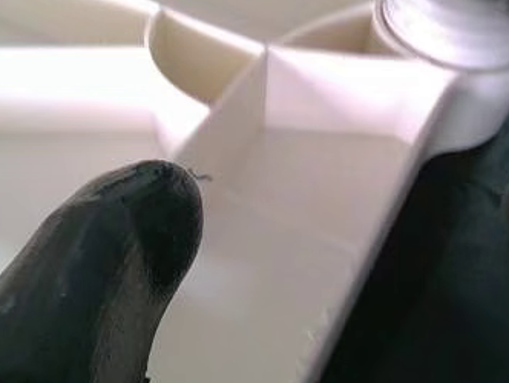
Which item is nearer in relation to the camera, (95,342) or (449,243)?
(95,342)

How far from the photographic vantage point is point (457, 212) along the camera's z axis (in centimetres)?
20.2

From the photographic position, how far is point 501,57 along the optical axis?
178 millimetres

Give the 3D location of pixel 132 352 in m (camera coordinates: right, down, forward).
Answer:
(-0.014, 0.019, 0.077)

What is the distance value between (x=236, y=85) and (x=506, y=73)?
0.271ft

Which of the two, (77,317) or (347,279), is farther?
(347,279)

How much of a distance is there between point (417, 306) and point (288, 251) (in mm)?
41

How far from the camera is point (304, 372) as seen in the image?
0.145 meters

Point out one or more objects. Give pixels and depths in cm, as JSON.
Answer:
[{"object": "corner socket", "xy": [459, 45], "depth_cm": 17.5}]

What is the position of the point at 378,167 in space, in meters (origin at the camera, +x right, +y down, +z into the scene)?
(0.038, -0.008, 0.191)

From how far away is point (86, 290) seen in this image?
66mm

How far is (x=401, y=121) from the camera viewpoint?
0.646 ft

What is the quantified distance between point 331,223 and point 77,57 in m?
0.087

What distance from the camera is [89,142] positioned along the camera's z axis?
19.0 centimetres

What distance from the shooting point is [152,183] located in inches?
3.42

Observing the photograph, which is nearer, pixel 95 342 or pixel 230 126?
pixel 95 342

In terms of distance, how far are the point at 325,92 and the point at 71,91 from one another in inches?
3.02

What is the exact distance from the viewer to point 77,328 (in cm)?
6.3
